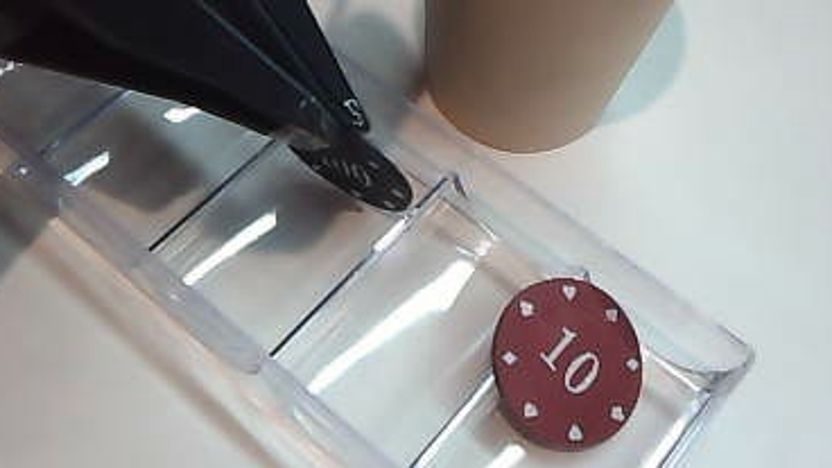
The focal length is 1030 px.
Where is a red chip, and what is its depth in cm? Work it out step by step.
Location: (566, 344)
Edges: (567, 279), (567, 448)
Size in the image = 448 - 279 = 169 px
Real size: about 3.8 cm
Distance = focal length * real size / size in the image = 1030 * 3.8 / 169 = 23.2 cm
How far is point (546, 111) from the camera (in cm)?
26.2
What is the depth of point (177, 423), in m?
0.24
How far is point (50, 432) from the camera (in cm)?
23.6
